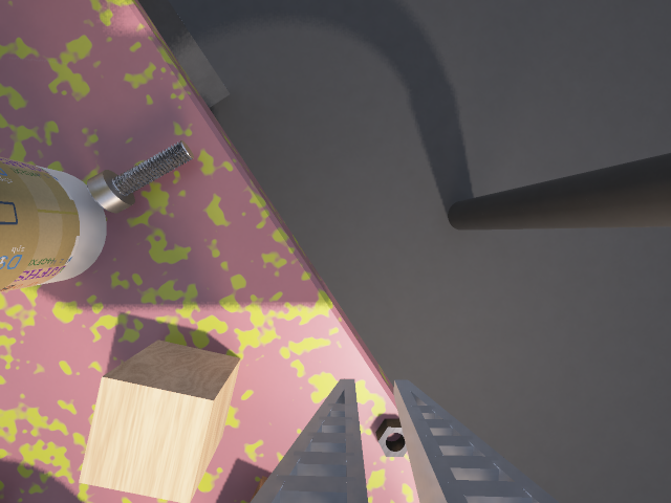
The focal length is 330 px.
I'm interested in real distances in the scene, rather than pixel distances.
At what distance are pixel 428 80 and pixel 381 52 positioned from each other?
161 millimetres

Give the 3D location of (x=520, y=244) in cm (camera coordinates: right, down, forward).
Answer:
(57.4, -2.1, 101.4)

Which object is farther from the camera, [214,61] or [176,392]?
[214,61]

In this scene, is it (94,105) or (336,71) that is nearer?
(94,105)

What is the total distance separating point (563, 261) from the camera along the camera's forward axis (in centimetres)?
102.3

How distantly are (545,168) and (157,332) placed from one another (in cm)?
116.2

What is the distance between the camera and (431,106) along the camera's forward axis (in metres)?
0.978

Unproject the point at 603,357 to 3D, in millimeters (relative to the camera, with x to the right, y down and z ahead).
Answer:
(857, 340, 1047)

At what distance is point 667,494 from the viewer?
3.555 feet

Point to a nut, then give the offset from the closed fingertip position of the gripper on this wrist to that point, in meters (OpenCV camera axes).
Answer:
(391,445), offset (0.013, 0.045, 0.048)

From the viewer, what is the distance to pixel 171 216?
135 mm

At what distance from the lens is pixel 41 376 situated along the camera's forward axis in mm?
136

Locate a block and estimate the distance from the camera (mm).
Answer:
(159,421), 104 mm

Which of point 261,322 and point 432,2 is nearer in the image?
point 261,322

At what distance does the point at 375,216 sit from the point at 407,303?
0.285m

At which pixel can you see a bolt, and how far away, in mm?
(123, 186), 123 mm

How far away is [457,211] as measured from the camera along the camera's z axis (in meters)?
0.929

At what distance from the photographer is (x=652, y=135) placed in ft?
3.318

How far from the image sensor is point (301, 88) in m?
0.959

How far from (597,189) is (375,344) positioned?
0.712 meters
